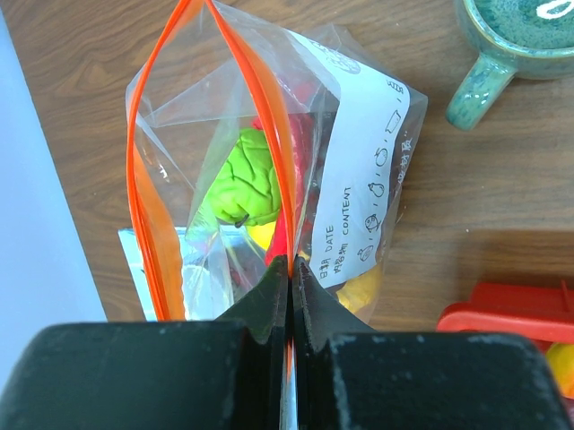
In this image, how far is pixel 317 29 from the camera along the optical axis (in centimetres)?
29.4

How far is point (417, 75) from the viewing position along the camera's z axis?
0.27 m

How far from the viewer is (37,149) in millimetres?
603

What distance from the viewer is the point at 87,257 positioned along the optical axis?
0.64 meters

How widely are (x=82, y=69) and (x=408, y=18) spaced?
434 mm

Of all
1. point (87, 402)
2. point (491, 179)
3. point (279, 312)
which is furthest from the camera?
point (491, 179)

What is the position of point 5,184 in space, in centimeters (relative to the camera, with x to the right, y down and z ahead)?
(-47.6, -5.9, 57.5)

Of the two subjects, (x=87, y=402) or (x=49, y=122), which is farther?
(x=49, y=122)

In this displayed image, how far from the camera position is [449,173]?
27.6cm

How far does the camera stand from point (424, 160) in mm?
283

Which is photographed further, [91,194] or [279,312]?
[91,194]

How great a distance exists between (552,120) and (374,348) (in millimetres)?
271

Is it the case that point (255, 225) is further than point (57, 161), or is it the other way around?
point (57, 161)

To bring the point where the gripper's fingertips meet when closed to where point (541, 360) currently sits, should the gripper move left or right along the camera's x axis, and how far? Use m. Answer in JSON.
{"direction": "right", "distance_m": 0.024}

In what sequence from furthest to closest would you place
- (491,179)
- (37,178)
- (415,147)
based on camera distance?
(37,178)
(415,147)
(491,179)

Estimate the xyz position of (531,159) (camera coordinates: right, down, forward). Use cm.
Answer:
(16.7, -4.3, 24.5)

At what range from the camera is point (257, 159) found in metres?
0.23

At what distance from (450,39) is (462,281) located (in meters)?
0.19

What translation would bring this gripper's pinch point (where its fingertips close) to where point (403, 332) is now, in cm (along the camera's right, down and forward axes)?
(1.2, -0.7, -11.6)

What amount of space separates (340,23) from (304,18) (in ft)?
0.11

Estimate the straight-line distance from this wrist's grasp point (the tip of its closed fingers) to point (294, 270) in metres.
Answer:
0.03

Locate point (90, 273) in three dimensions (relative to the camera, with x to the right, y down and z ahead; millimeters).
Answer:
(-383, 100, 656)

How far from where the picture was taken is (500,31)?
224 mm

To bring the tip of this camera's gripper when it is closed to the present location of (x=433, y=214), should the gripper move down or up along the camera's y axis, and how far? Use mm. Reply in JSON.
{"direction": "up", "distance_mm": 23}

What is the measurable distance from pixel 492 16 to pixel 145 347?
0.904ft

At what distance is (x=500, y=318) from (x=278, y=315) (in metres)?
0.19

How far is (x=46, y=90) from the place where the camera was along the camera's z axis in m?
0.54
